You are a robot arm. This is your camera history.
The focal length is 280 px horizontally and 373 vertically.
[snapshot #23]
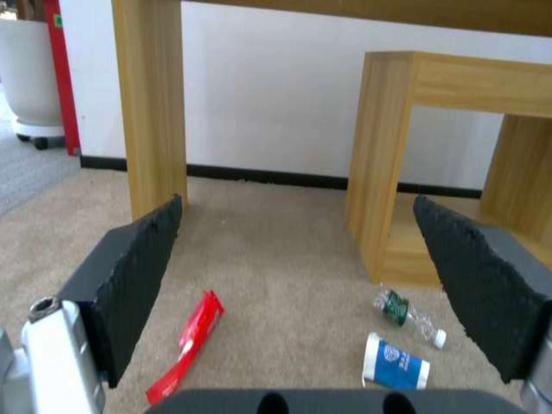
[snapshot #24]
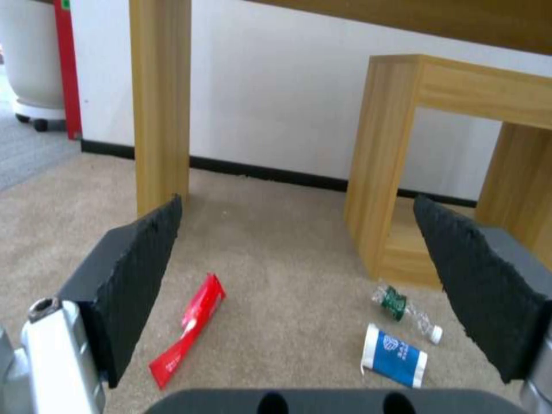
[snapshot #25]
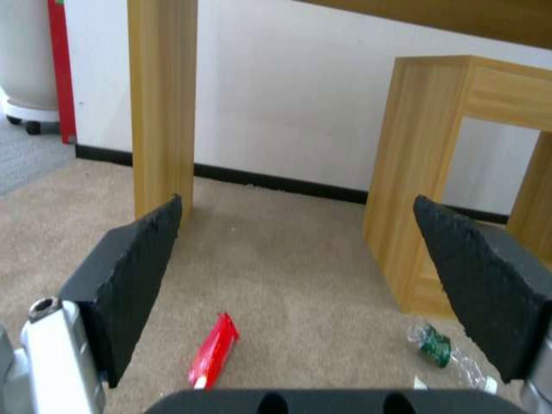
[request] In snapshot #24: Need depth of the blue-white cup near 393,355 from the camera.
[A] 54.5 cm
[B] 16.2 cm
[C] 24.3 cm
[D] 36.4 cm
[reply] A
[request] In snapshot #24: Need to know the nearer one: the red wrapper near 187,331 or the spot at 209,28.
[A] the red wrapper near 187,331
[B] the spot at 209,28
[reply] A
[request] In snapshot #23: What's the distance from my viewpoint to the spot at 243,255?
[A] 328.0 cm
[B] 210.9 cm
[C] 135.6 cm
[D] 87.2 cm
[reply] D
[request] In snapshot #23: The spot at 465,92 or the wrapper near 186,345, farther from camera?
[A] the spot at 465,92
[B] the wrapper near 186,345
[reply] A
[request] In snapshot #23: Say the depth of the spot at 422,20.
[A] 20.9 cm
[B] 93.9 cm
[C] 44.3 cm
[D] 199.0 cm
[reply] B
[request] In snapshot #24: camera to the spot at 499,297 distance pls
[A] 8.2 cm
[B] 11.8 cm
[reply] A
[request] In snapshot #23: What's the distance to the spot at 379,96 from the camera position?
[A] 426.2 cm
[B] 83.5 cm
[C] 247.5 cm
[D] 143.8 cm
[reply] B
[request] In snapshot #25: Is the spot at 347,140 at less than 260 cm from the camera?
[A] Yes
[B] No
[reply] A
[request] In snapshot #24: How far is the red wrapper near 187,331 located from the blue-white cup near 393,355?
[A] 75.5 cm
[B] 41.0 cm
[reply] B
